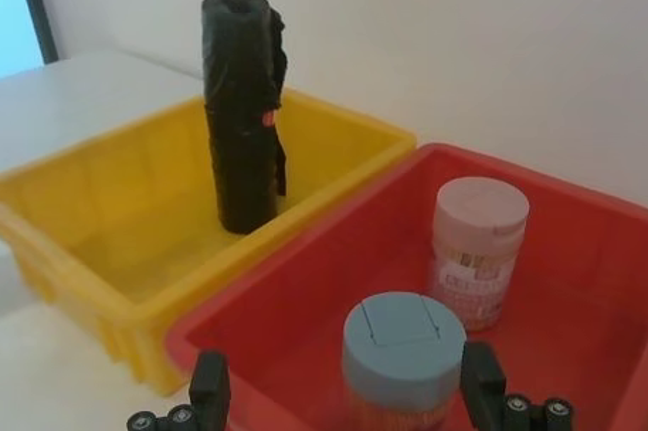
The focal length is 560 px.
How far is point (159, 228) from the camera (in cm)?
41.9
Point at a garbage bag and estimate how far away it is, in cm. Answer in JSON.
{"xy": [246, 60], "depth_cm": 33.1}
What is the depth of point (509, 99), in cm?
43.1
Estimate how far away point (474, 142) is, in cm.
46.9
